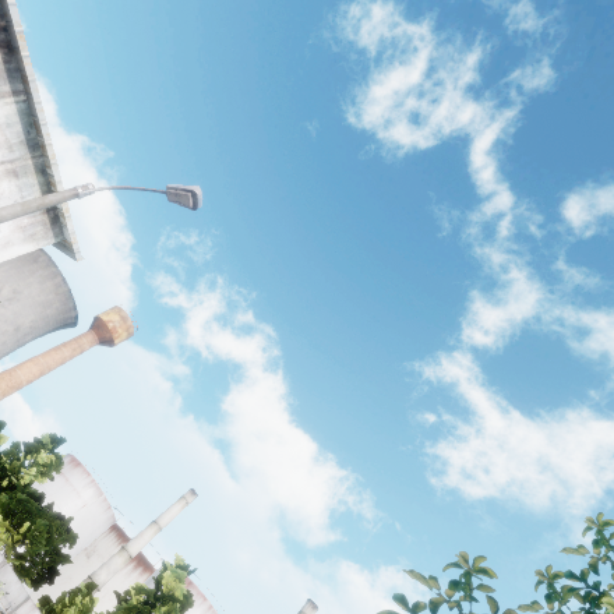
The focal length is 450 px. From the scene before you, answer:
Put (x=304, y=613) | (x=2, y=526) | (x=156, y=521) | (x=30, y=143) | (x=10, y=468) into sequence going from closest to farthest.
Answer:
(x=30, y=143) → (x=2, y=526) → (x=10, y=468) → (x=304, y=613) → (x=156, y=521)

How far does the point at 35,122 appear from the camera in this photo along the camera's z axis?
12174 millimetres

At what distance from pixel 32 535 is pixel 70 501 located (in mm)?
36237

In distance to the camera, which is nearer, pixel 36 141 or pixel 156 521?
pixel 36 141

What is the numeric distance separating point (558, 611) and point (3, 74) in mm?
15634

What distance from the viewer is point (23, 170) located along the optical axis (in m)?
12.5

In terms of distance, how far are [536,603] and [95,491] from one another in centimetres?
7024

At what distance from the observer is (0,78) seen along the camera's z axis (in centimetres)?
1121

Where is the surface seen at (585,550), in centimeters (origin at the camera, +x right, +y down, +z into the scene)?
(272, 243, 476)

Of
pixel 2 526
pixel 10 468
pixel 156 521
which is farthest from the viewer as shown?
pixel 156 521

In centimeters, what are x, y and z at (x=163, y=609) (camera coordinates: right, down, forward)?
(-873, 1812, 2576)

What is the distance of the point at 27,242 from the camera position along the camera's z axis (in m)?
13.4

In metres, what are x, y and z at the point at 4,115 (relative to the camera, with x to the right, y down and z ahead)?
(-8.46, -5.34, 11.59)

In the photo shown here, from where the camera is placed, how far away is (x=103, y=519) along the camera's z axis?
2464 inches

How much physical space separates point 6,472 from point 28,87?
1235 inches

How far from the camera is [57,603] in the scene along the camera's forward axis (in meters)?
32.8

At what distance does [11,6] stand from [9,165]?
13.1 ft

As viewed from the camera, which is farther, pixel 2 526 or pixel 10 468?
pixel 10 468

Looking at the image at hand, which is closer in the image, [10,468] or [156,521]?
[10,468]

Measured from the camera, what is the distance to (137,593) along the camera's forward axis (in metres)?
25.3

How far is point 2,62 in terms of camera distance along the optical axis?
1110 centimetres

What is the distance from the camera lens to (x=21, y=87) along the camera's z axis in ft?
38.4

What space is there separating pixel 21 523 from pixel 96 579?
92.7 ft
